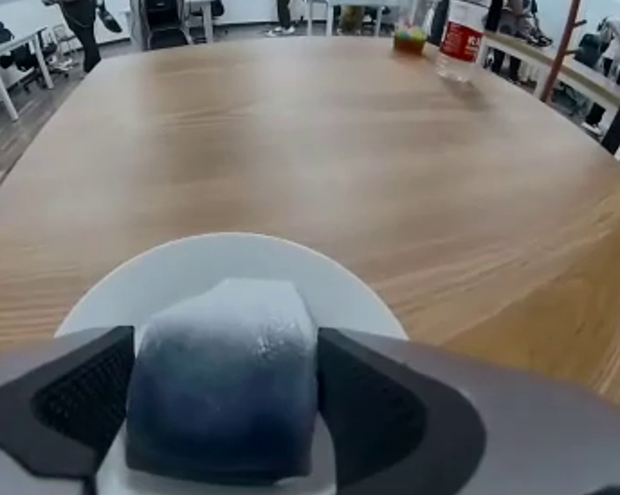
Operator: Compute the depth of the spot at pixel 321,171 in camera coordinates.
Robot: about 20.4 centimeters
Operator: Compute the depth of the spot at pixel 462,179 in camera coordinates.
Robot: about 22.5 centimeters
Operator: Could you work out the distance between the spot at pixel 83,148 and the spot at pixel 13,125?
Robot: about 306.2 centimeters
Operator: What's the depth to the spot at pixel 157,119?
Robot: about 23.1 centimeters
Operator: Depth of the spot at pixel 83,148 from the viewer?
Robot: about 18.7 centimeters
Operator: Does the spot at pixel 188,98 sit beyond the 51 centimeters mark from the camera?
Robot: no
